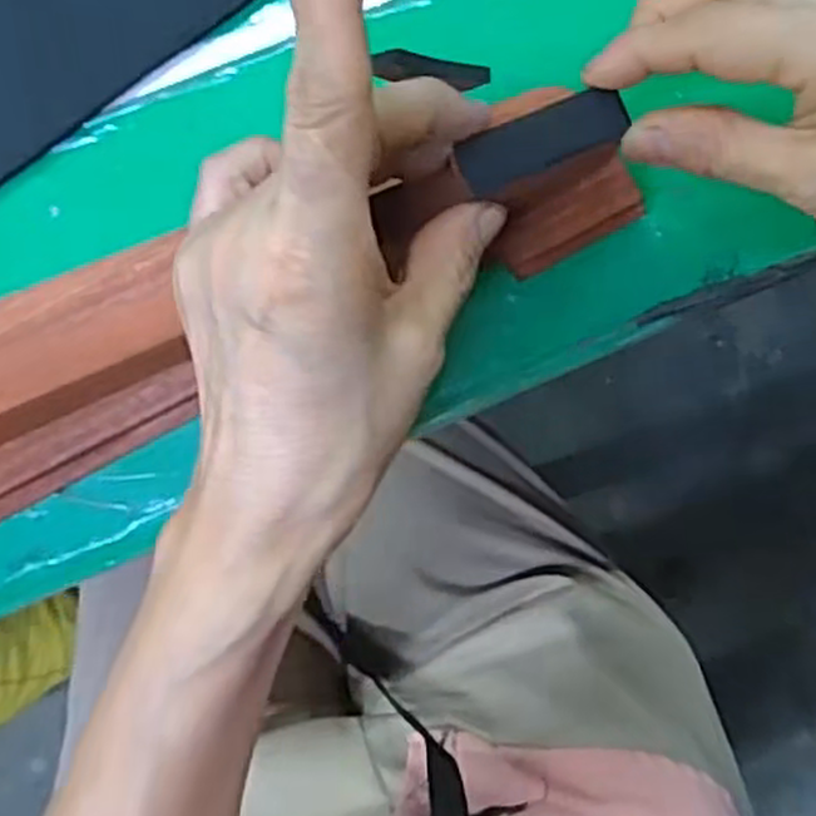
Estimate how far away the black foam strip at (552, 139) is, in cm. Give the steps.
Endpoints: (461, 180), (622, 102)
Physical span ≈ 5.0 cm
Span in the image = √((622 - 461)² + (180 - 102)²) = 179 px
Focal length ≈ 920 px
Distance = focal length · physical span / span in the image = 920 · 5.0 / 179 = 25.7 cm
